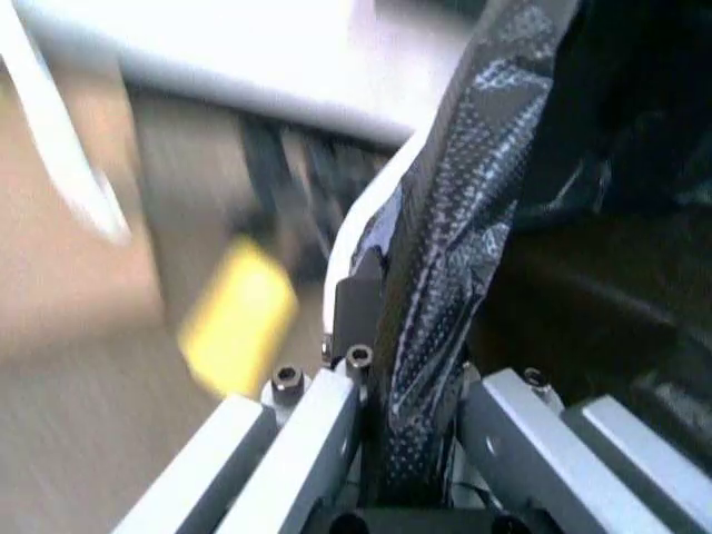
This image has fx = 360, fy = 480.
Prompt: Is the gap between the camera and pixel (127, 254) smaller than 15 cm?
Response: nope

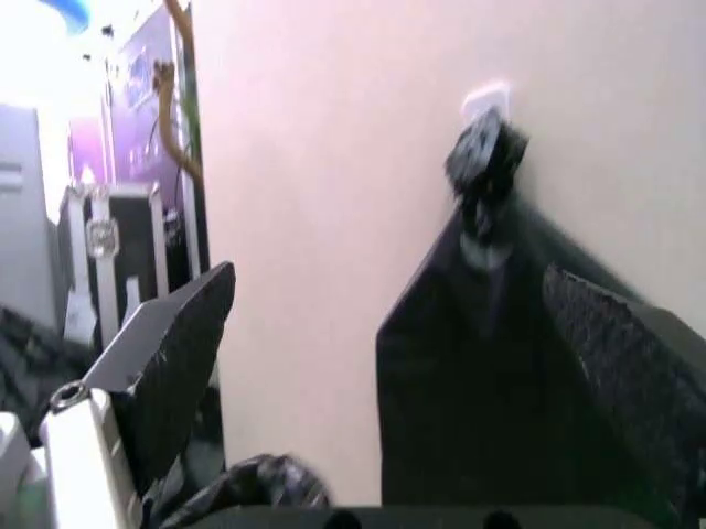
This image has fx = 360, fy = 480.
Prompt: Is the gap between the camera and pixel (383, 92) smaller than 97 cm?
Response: yep

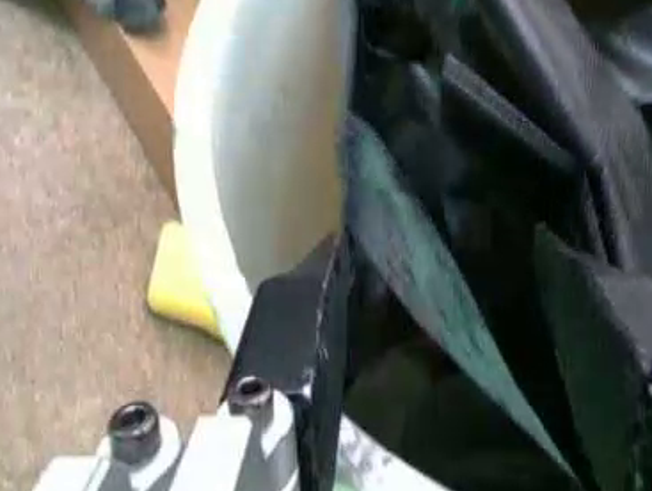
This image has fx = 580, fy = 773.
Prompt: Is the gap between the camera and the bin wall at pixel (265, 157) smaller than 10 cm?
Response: nope

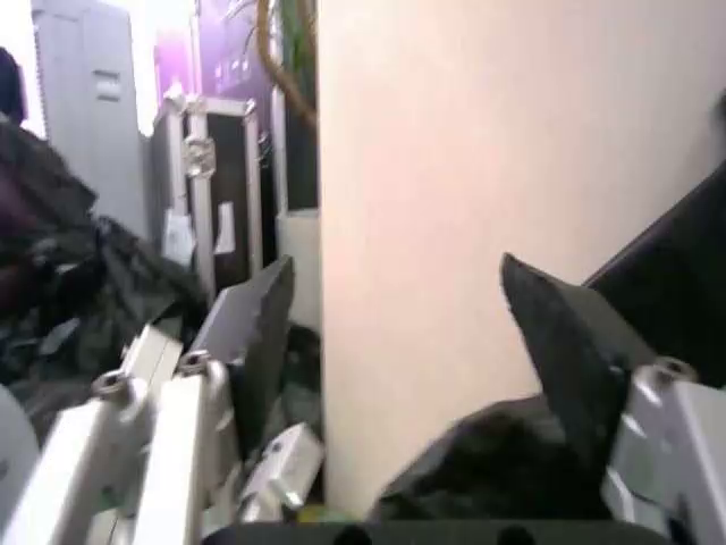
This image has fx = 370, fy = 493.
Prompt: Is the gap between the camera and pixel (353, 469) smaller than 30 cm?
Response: nope

